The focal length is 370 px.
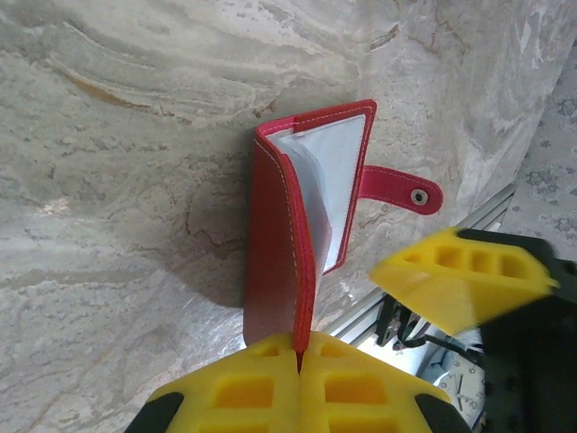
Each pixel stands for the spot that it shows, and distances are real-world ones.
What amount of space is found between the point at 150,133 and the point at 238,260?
7.5cm

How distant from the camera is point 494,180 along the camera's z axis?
0.481 m

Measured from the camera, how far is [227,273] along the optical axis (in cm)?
16.8

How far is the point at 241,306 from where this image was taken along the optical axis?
0.614 ft

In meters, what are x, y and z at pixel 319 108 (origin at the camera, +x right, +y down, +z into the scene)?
(0.014, -0.049, 0.166)

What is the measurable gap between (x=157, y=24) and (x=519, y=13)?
12.46 inches

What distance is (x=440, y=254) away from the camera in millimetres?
152

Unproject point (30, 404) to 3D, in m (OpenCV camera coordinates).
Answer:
(-0.086, 0.062, 0.123)

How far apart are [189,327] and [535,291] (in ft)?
0.459

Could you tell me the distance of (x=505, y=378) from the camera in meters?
0.160

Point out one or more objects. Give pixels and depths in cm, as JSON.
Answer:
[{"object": "card holder", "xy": [274, 244], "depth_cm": 12.7}]

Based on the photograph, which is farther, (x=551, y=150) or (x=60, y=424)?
(x=551, y=150)

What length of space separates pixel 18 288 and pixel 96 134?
0.049 meters

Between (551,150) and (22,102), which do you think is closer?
(22,102)

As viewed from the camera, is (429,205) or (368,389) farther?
(429,205)

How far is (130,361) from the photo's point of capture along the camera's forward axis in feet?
0.485

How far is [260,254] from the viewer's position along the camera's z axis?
0.146m

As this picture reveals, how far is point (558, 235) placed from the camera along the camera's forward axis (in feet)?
1.995
